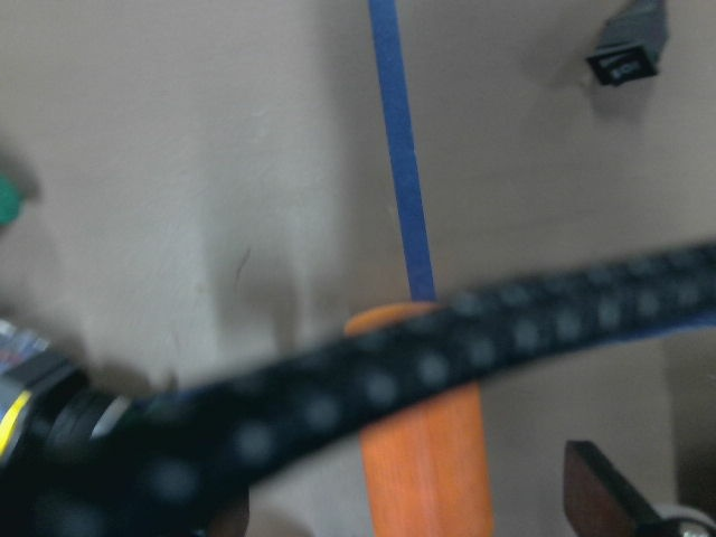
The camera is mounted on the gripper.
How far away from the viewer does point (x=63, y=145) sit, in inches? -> ~7.7 in
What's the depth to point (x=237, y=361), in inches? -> ~8.3 in
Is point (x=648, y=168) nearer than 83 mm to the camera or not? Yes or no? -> no
